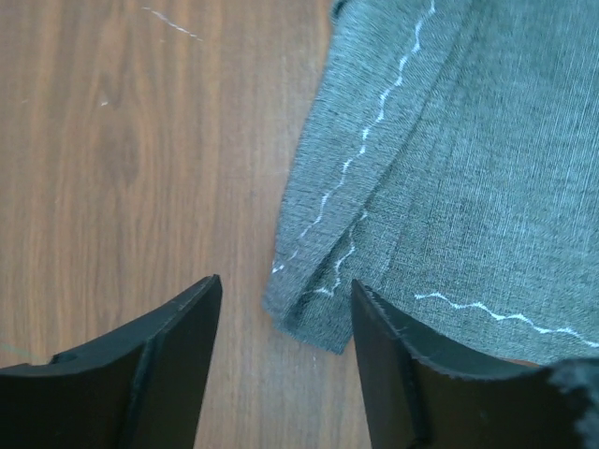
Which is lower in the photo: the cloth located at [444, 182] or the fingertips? The fingertips
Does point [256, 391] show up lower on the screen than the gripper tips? Yes
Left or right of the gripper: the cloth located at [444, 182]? Right
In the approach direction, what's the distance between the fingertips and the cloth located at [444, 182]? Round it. 7 cm
